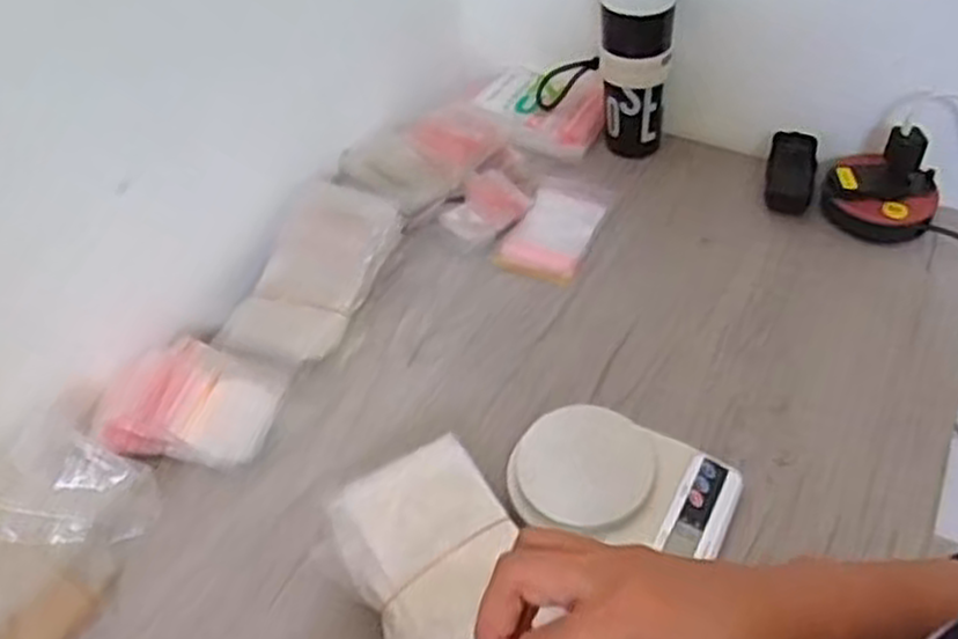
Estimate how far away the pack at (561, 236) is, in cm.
100.9
